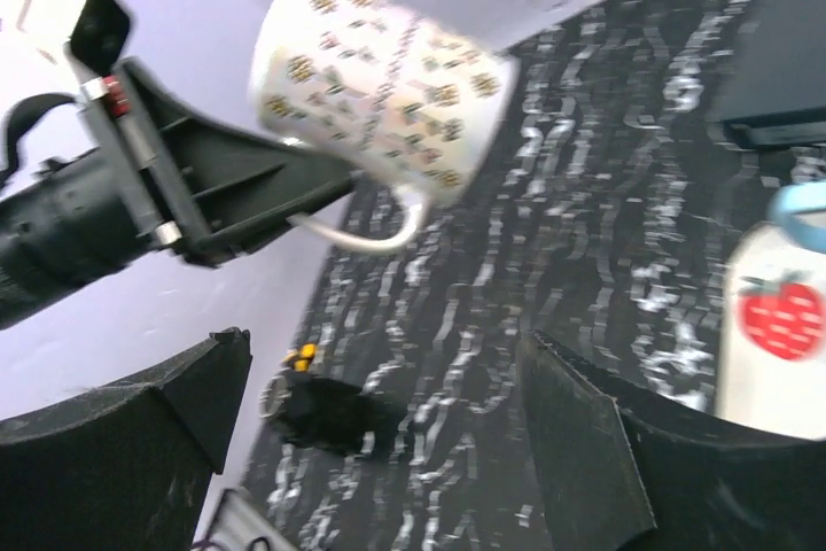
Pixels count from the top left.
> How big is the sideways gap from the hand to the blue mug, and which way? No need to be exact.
Right 8 inches.
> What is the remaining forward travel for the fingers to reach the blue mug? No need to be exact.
About 4 inches.
